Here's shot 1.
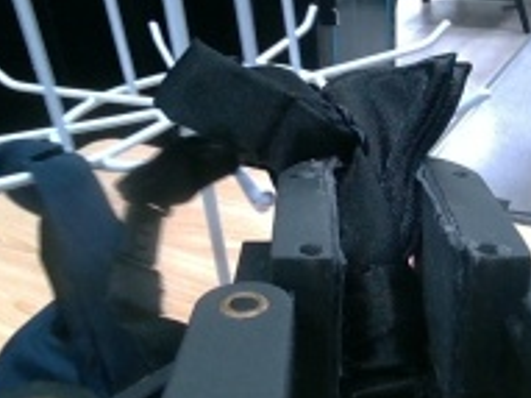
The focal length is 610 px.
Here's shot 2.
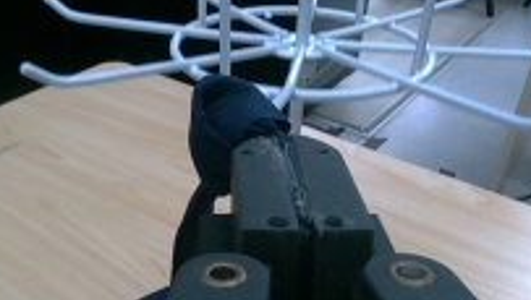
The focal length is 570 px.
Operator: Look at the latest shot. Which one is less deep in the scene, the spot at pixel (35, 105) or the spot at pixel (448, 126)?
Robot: spot at pixel (35, 105)
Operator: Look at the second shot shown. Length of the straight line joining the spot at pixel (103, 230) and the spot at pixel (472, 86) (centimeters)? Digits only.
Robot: 203.7
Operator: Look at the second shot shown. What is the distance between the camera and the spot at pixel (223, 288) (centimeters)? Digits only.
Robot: 6.8
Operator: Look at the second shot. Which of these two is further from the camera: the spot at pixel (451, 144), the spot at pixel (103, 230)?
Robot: spot at pixel (451, 144)
